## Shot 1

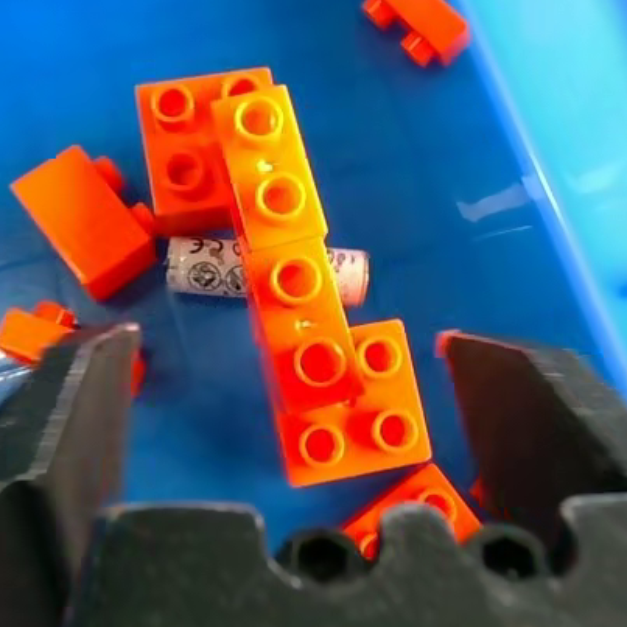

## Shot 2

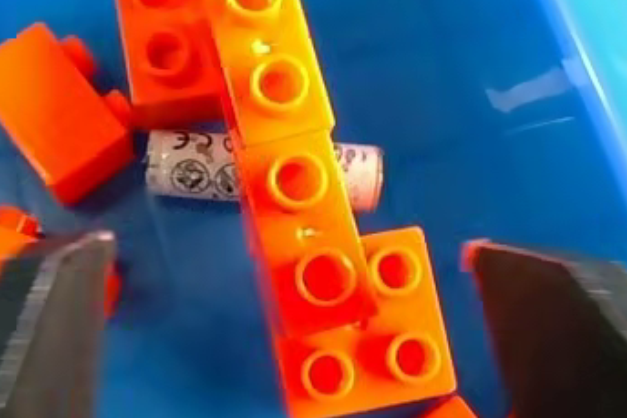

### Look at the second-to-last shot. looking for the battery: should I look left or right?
left

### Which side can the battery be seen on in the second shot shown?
left

